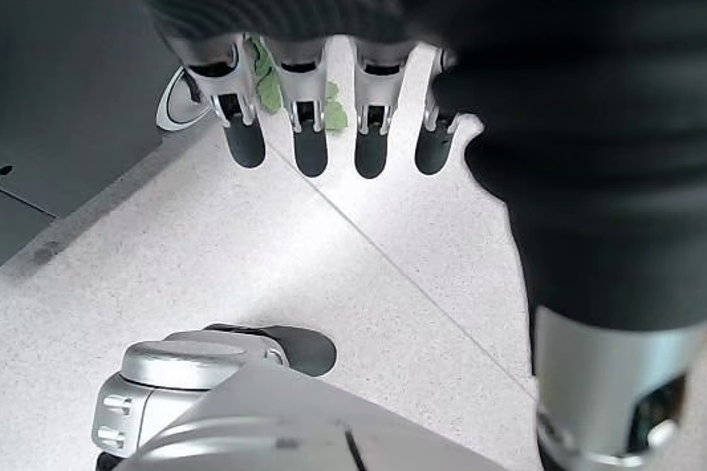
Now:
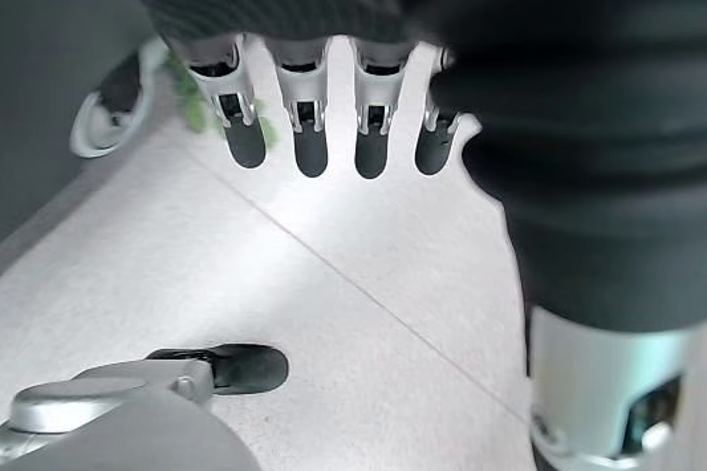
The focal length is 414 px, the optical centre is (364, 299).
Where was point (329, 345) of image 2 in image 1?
[378, 336]
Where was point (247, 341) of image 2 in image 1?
[297, 325]
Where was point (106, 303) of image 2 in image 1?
[169, 273]
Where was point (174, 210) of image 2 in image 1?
[239, 189]
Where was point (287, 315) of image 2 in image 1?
[339, 301]
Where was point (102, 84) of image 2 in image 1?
hidden
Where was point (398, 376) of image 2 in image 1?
[445, 375]
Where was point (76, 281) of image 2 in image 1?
[143, 251]
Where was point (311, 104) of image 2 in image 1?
on the gripper
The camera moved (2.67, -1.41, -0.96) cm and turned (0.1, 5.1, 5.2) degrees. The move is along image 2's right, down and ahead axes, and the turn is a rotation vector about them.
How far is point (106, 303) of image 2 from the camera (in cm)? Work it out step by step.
Same point in image 1: (169, 273)
Lens distortion: small
With the camera's turn undone = (169, 273) rotated by (-0.1, -5.1, -5.2) degrees = (120, 293)
Disparity in x = 120 − 106 = 14 px
Pixels from centre = 120 − 364 = -244 px
Depth = (focal length × move right − pixels from centre × move ahead) / disparity = (414 × 2.67 − (-244) × (-0.96)) / 14 = (1105.38 − 234.24) / 14 = 871.14 / 14 = 62.2 cm
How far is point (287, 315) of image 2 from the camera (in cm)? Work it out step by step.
Same point in image 1: (339, 301)
Lens distortion: small
With the camera's turn undone = (339, 301) rotated by (-0.1, -5.1, -5.2) degrees = (302, 306)
Disparity in x = 302 − 287 = 15 px
Pixels from centre = 302 − 364 = -62 px
Depth = (focal length × move right − pixels from centre × move ahead) / disparity = (414 × 2.67 − (-62) × (-0.96)) / 15 = (1105.38 − 59.52) / 15 = 1045.86 / 15 = 69.7 cm
